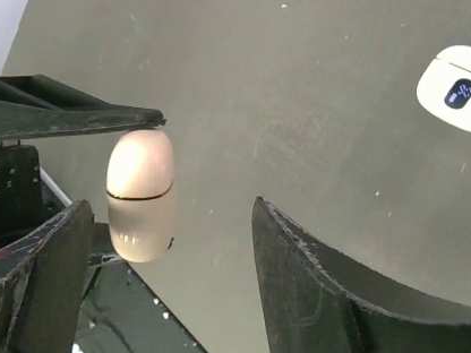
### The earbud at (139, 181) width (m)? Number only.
0.024

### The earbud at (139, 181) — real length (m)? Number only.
0.048

